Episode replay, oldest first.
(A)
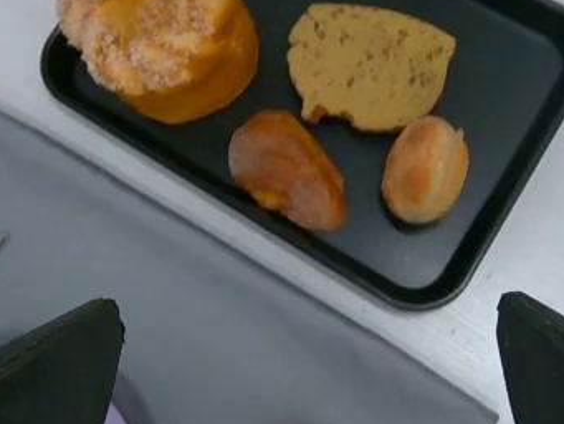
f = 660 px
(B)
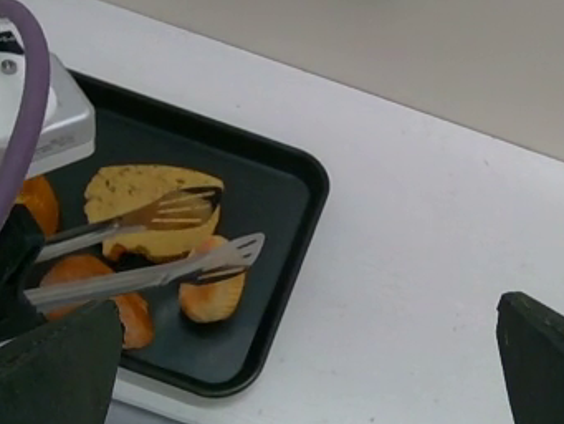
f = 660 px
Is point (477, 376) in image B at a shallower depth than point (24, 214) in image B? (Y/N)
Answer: N
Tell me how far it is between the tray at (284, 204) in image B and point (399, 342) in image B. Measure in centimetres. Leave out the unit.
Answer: 15.9
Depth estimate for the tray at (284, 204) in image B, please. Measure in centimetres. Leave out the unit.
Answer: 59.5
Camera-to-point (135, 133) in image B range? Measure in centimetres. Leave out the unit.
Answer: 62.1
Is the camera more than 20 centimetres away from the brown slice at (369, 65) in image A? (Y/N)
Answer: Y
